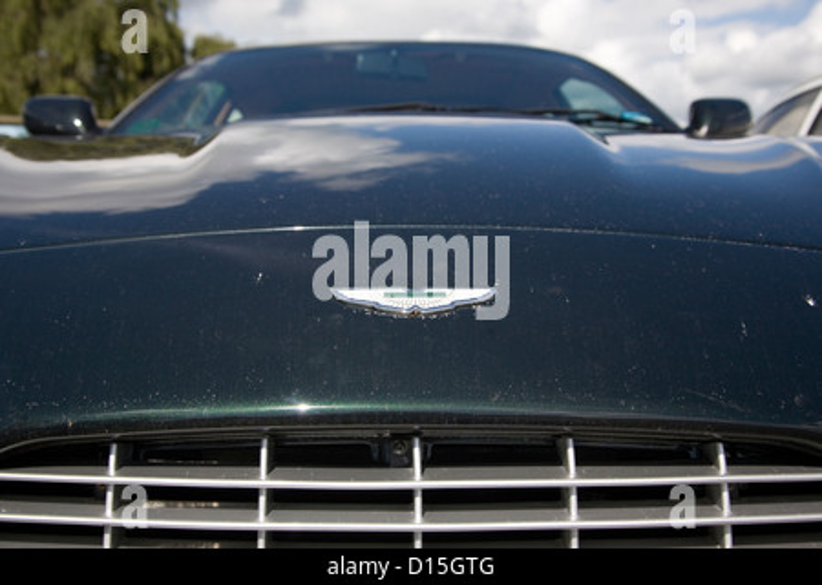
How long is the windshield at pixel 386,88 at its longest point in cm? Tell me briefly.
close to 139 cm

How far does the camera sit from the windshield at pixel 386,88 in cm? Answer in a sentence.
The windshield at pixel 386,88 sits about 311 cm away.

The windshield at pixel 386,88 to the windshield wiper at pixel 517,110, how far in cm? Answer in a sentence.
I'd say 37 cm.

